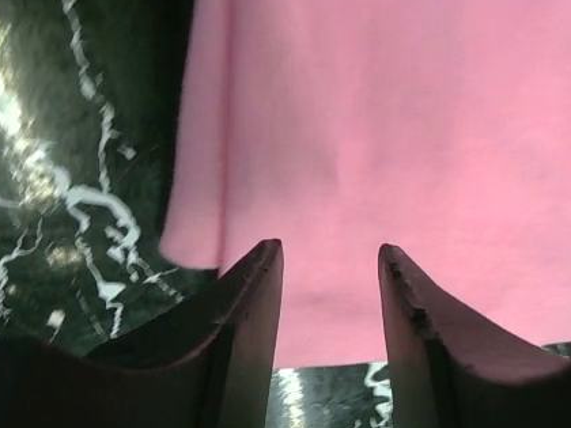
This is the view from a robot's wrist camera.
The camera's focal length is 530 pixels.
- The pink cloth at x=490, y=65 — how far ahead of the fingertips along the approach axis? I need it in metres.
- 0.06 m
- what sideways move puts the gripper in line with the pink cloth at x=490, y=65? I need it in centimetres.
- 5 cm right
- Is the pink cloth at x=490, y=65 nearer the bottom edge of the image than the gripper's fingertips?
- no
